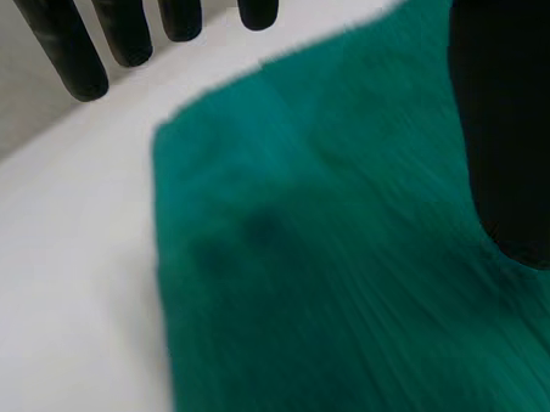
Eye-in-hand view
- Range to the spot at (x=124, y=297)?
- About 230 mm.
- what depth is the spot at (x=0, y=326) at
- About 258 mm.
- Work out how far the spot at (x=15, y=119) is from the camera's viewpoint.
- About 591 mm.
